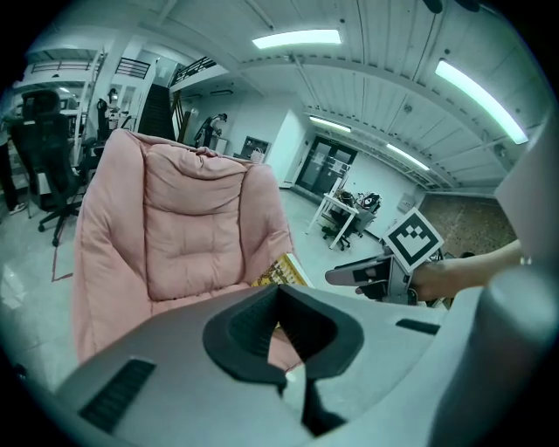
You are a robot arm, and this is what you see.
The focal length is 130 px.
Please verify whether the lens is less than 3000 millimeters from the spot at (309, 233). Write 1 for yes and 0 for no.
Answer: 1
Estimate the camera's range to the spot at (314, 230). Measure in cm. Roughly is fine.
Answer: 270 centimeters
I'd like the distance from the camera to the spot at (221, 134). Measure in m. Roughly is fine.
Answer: 3.72 meters
